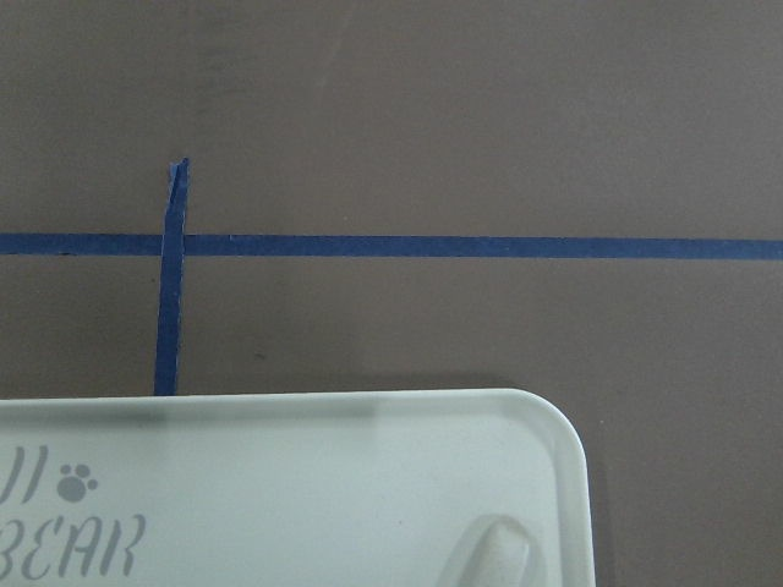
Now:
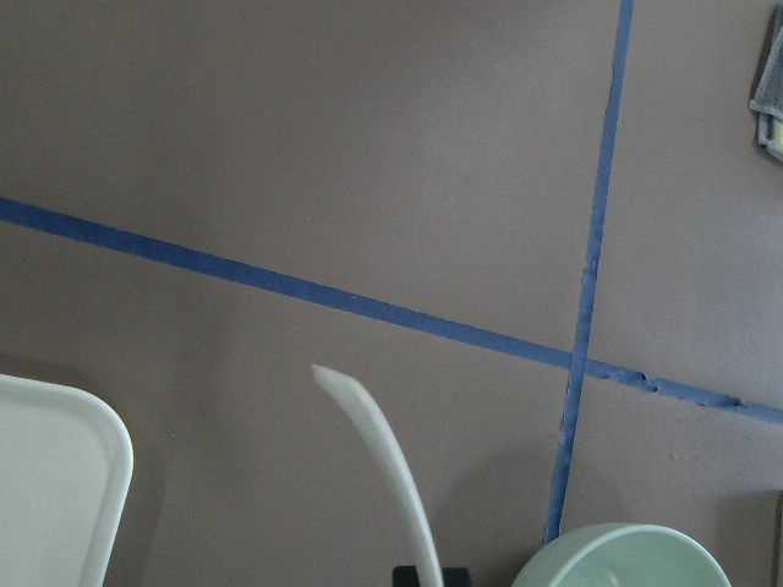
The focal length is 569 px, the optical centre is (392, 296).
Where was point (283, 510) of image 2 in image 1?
[727, 478]
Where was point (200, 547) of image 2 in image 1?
[659, 528]
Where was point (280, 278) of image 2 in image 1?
[652, 242]
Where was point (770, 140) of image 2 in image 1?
out of view
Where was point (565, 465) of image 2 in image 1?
out of view
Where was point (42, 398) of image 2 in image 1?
[480, 407]
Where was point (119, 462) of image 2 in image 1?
[565, 456]
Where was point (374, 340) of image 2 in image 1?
[765, 282]
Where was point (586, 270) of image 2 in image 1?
out of view
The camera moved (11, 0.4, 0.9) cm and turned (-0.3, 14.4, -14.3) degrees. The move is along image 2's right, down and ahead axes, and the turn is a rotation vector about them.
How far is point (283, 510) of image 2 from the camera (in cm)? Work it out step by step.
Match in image 1: (727, 478)
Lens distortion: small
Without the rotation = (727, 478) rotated by (0.3, -14.4, 14.3) degrees = (510, 511)
Disparity in x = 510 − 283 = 227 px
Pixels from centre = 510 − 392 = 118 px
Depth = (focal length × move right − pixels from centre × move ahead) / disparity = (569 × 11 − 118 × 0.9) / 227 = (6259 − 106.2) / 227 = 6152.8 / 227 = 27.1 cm
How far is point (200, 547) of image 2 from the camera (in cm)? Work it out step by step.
Match in image 1: (659, 528)
Lens distortion: small
Without the rotation = (659, 528) rotated by (0.3, -14.4, 14.3) degrees = (442, 547)
Disparity in x = 442 − 200 = 242 px
Pixels from centre = 442 − 392 = 50 px
Depth = (focal length × move right − pixels from centre × move ahead) / disparity = (569 × 11 − 50 × 0.9) / 242 = (6259 − 45) / 242 = 6214 / 242 = 25.7 cm
